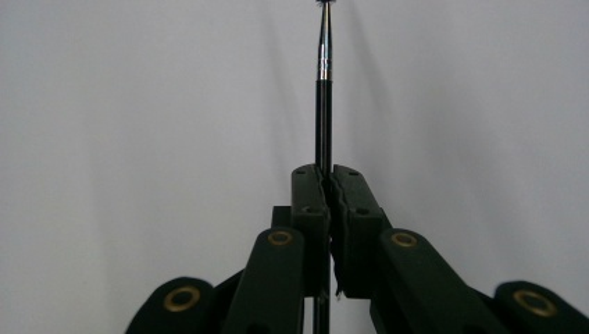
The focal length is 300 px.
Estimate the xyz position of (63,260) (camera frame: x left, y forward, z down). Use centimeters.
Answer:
(12.0, 15.6, 4.9)

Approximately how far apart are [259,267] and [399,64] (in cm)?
14.8

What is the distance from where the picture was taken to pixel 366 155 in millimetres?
159

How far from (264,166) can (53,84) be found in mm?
136

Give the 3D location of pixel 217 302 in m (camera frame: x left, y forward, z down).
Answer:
(0.015, 0.058, 0.026)

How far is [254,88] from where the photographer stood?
17.0cm

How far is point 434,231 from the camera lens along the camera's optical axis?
0.489ft

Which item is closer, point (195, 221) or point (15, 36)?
point (195, 221)

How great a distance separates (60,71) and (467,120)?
0.234m

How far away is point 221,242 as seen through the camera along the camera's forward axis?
0.503 feet

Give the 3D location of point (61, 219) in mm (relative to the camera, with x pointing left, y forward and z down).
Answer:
(124, 160, 28)

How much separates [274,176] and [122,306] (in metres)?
0.099

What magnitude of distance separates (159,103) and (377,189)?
0.129m

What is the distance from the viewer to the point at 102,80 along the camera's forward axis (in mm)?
176

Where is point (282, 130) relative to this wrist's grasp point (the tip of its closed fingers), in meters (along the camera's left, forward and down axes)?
(0.015, 0.052, -0.026)

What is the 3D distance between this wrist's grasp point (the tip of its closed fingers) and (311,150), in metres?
0.051

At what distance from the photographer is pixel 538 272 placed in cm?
14.3

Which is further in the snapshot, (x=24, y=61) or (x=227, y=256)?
(x=24, y=61)

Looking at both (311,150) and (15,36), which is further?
(15,36)

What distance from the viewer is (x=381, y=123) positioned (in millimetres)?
162

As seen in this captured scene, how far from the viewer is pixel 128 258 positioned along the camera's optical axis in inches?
6.06

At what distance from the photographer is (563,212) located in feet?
0.485

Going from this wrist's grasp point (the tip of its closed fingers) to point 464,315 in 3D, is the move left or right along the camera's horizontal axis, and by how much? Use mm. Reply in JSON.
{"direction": "right", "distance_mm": 19}

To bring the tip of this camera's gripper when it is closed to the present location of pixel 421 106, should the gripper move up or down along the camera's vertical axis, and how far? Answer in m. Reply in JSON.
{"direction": "up", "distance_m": 0.039}

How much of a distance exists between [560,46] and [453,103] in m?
0.069
